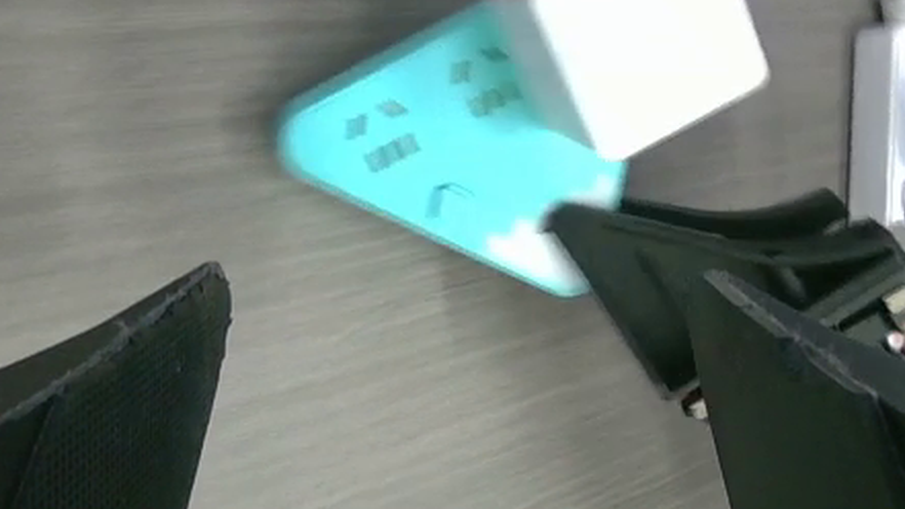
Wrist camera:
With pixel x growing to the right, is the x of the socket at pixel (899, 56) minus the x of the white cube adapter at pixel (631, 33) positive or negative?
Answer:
positive
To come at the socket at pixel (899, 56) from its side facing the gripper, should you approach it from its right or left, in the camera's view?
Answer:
left
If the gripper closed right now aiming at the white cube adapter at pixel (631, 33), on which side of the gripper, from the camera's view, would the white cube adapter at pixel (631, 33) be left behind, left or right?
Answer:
right
